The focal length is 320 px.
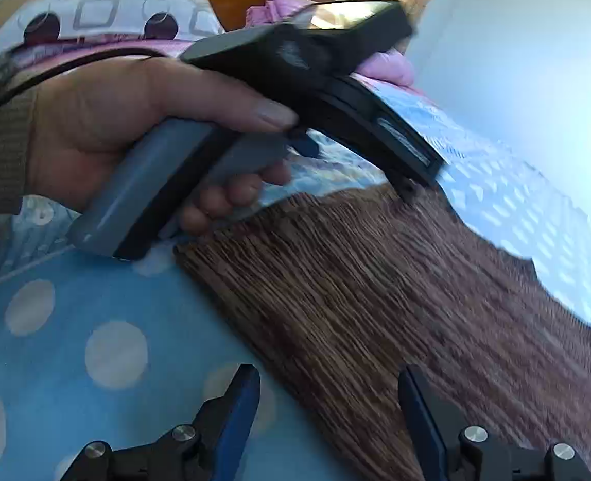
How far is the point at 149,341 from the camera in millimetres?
124

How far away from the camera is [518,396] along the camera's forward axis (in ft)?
0.439

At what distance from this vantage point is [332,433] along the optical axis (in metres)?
0.107

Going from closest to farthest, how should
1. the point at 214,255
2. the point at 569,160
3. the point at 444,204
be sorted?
1. the point at 214,255
2. the point at 444,204
3. the point at 569,160

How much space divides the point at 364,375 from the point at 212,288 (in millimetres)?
83

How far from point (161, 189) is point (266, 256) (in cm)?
6.7

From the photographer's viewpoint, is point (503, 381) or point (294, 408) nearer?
point (294, 408)

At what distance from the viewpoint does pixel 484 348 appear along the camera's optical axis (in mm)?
158

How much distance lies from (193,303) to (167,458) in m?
0.092

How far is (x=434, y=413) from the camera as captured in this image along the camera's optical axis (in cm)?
7.5

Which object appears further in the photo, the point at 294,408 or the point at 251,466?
the point at 294,408

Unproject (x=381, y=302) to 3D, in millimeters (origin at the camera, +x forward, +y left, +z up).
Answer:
(164, -47, -34)

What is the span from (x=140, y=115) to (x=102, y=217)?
45 millimetres

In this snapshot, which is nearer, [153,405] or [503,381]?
[153,405]

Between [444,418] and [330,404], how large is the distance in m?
0.055

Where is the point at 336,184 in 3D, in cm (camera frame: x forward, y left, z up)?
(24.3, -3.1, 4.4)

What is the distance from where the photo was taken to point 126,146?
0.396ft

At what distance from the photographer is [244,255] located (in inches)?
6.54

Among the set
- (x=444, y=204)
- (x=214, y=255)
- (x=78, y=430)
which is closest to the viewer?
(x=78, y=430)

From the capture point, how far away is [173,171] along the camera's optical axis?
13.0cm

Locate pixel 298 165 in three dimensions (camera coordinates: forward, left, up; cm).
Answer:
(25.5, -0.2, 6.2)

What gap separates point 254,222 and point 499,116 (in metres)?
1.724

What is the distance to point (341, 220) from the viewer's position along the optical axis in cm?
20.1
